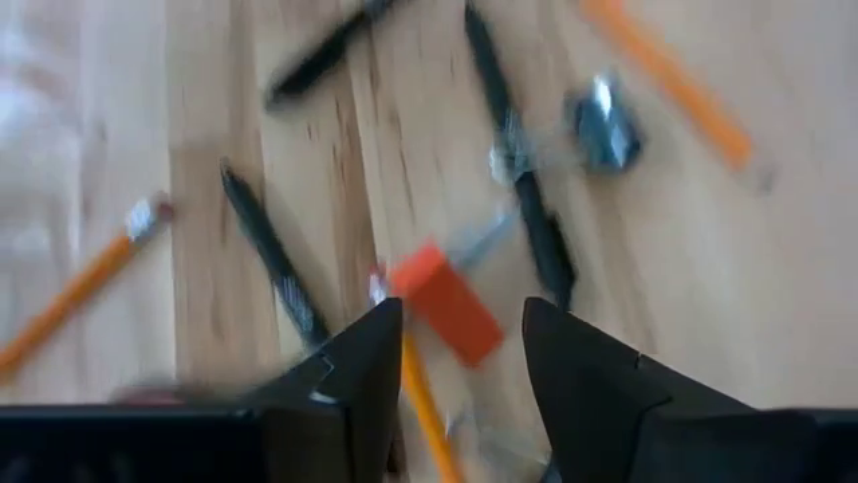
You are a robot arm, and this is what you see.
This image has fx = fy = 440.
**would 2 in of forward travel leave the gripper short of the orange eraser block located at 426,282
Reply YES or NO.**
NO

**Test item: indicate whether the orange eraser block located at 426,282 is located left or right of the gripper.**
Left!

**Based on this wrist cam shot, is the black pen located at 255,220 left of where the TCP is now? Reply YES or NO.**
YES

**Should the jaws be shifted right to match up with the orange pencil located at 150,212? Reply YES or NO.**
NO

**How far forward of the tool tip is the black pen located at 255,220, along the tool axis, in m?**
0.074 m in the pointing direction.

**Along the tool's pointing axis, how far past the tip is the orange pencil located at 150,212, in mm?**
The orange pencil located at 150,212: 82 mm.

